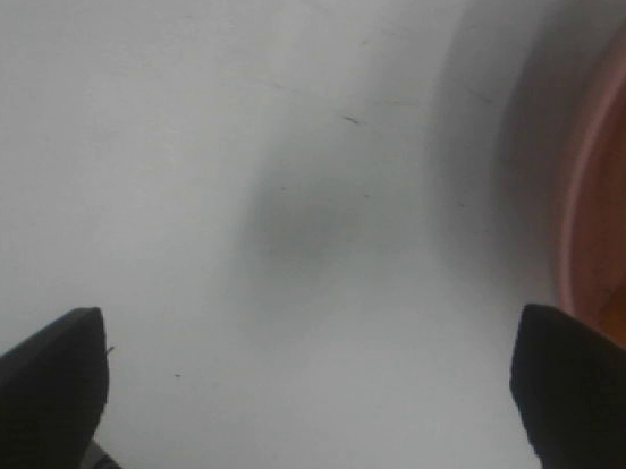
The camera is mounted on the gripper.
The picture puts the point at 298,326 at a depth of twenty-one centimetres.
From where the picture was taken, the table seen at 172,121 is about nineteen centimetres away.
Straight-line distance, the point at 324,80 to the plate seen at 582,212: nine centimetres.
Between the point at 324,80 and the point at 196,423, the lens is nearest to the point at 324,80.
